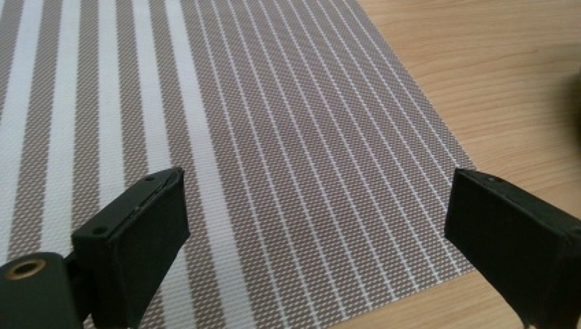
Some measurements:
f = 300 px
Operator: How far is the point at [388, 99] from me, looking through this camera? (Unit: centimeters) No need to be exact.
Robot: 20
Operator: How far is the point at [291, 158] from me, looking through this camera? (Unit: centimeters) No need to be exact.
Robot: 17
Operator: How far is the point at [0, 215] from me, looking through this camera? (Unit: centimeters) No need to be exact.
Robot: 13
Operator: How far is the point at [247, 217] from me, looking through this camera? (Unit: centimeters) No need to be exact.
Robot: 15
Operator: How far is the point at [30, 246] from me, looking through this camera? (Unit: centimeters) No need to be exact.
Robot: 13
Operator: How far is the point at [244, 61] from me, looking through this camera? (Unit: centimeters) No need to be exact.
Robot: 20
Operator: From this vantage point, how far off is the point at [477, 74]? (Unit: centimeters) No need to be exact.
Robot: 24
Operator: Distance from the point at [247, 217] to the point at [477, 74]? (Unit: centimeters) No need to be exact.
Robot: 22
